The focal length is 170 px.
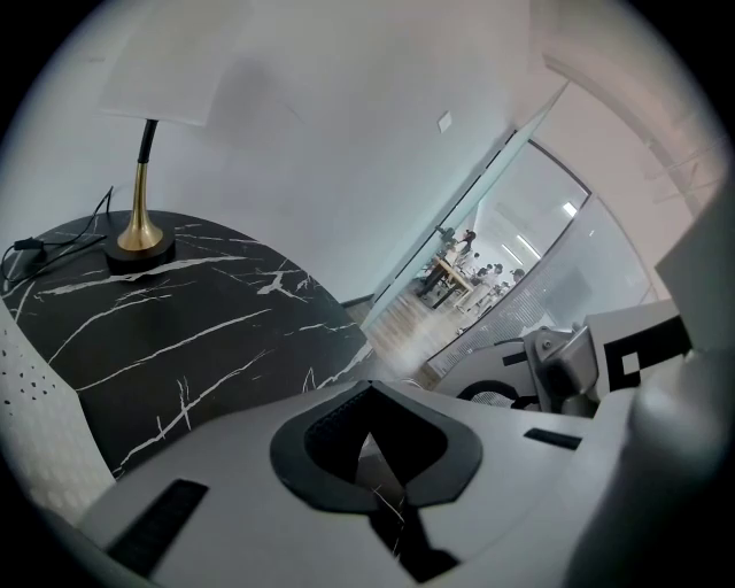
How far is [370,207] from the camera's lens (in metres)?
0.762

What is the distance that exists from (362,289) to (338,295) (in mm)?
293

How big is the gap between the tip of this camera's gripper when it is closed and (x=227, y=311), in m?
0.243

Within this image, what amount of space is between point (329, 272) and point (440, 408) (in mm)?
918

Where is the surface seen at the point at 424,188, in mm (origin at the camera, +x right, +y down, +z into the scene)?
(341, -646, 927)

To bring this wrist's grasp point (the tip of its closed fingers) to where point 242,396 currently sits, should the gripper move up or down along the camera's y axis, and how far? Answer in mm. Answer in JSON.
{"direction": "down", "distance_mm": 65}

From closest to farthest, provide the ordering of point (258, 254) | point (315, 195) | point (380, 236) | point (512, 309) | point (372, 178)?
point (258, 254) < point (315, 195) < point (372, 178) < point (380, 236) < point (512, 309)

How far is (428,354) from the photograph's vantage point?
1.830 meters

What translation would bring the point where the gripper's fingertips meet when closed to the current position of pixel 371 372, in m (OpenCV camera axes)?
(-0.002, 0.089, 0.191)

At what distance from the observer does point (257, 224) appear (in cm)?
45.3

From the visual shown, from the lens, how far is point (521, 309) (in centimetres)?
119.3

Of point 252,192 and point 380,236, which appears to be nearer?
point 252,192

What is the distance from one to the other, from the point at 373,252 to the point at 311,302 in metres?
0.834

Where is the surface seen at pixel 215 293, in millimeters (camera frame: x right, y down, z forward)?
(-238, -2, 218)

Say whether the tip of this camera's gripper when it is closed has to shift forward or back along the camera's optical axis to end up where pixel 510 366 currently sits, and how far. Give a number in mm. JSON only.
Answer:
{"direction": "back", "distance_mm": 22}

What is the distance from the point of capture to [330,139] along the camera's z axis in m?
0.398

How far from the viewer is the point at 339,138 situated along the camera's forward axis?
41.2 centimetres

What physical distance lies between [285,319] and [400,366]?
4.541 ft

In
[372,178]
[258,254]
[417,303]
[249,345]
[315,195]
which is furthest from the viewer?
[417,303]

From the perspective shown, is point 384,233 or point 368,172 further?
point 384,233

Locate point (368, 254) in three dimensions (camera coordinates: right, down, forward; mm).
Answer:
(0, -257, 1076)

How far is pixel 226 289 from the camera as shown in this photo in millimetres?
237

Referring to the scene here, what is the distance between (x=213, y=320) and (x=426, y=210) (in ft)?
4.326

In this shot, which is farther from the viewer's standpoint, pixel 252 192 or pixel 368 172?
pixel 368 172

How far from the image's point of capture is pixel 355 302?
5.060 feet

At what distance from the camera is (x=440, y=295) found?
9.908ft

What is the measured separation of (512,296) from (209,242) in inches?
72.74
